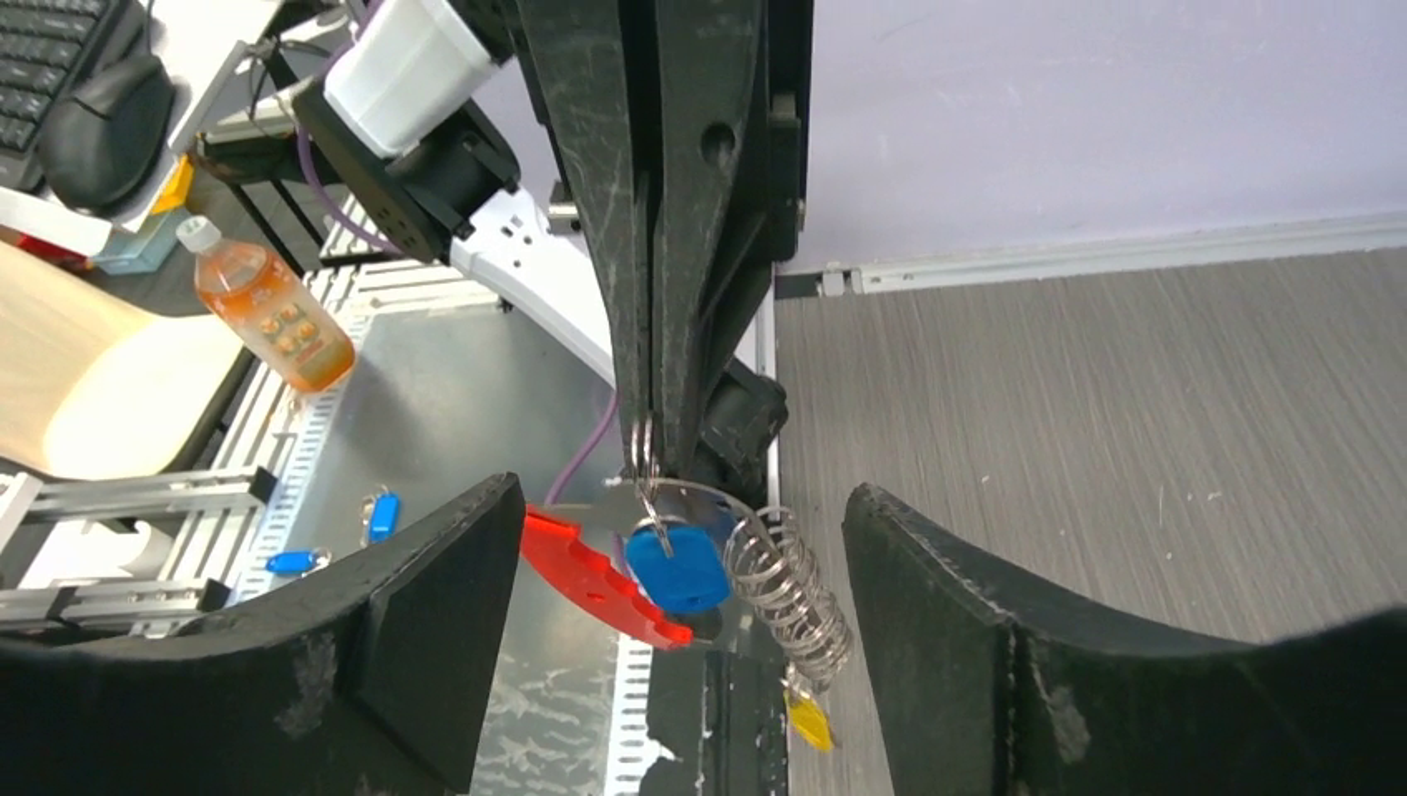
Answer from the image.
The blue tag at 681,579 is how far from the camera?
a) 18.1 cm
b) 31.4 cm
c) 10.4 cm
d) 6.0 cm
a) 18.1 cm
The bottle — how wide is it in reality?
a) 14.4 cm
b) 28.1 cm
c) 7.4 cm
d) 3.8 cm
c) 7.4 cm
